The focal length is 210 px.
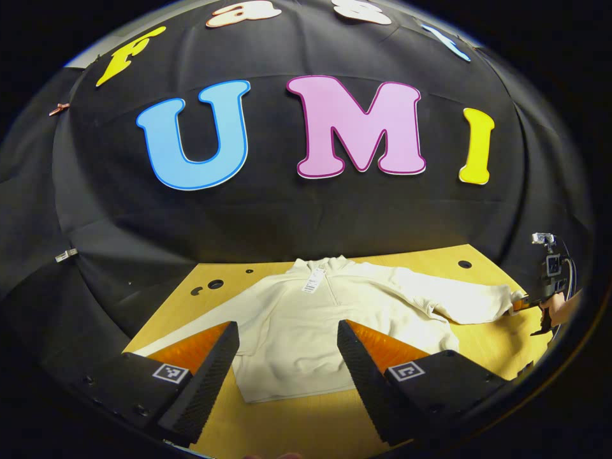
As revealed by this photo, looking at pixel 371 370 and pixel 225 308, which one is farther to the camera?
pixel 225 308

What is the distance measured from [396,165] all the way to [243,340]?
1.952 feet

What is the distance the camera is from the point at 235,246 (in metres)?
0.639

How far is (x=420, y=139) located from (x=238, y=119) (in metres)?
0.472

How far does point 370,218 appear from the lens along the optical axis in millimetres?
577

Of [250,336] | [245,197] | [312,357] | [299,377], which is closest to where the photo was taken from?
[299,377]

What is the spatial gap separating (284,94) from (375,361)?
0.546 meters

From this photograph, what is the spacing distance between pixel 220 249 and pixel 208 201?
211 millimetres

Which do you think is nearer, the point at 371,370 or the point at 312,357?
the point at 371,370

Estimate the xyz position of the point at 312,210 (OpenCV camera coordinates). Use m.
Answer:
(0.019, -0.059, 0.558)

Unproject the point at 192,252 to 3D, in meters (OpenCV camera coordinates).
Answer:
(-0.403, 0.090, 0.641)

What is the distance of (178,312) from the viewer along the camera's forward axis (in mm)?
432

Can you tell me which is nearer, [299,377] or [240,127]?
[299,377]

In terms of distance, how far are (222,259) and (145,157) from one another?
1.551 feet

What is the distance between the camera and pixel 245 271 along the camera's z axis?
629 millimetres

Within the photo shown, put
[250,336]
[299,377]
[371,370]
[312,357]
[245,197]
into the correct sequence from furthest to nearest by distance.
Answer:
[245,197] → [250,336] → [312,357] → [299,377] → [371,370]

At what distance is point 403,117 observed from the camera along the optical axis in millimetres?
405

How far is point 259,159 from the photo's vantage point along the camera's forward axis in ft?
1.535

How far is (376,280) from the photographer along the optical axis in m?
0.497

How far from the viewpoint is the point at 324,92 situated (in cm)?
37.8

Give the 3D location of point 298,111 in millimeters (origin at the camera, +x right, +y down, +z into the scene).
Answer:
(-10, -317, 411)

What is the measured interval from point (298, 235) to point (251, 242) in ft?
0.499

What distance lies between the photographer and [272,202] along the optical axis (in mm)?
537
